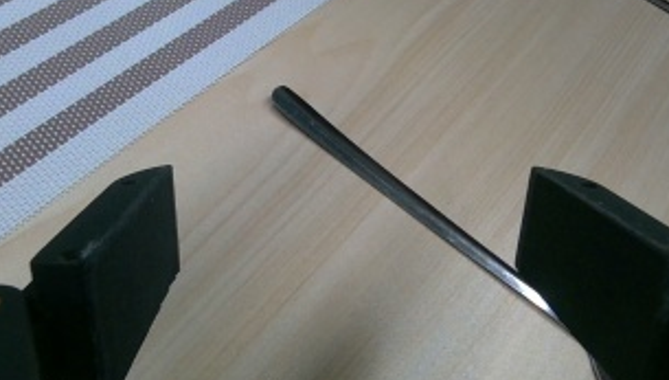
depth to the spot at x=637, y=64 = 22.5 centimeters
farther from viewpoint the spot at x=608, y=7 vs the spot at x=481, y=137 = The spot at x=608, y=7
camera range to the spot at x=411, y=227 = 16.5 centimeters
camera range to the spoon at x=391, y=190 = 16.9 centimeters
camera depth of the spot at x=284, y=277 = 14.9 centimeters
the spot at x=448, y=214 camera depth = 17.0 centimeters
depth of the spot at x=371, y=317 = 14.9 centimeters
